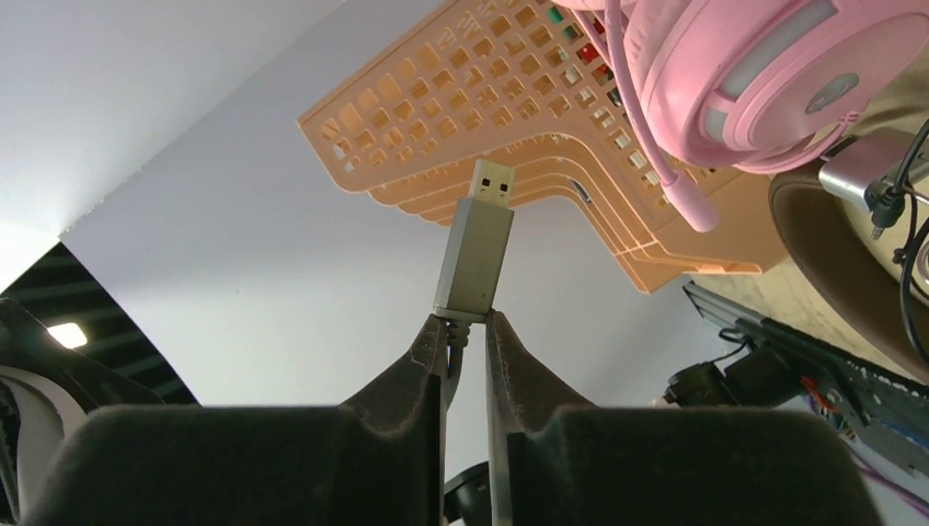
For the silver USB plug, the width is 1.7 cm.
Lengthwise, the silver USB plug comes in at around 4.7 cm.
The silver USB plug at (477, 247) and the pink headset at (756, 66) sit about 9.7 cm from each other.
